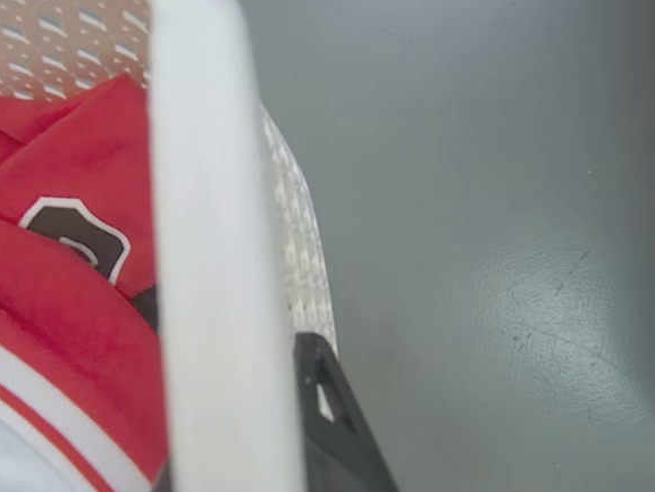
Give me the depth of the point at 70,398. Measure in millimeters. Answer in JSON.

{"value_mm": 140}

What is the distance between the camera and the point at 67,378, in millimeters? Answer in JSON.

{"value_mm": 143}

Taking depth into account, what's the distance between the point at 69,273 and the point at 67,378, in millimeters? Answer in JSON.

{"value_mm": 33}

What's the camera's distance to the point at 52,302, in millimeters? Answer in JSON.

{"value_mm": 154}

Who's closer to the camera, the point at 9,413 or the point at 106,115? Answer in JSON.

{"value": "point at 9,413"}

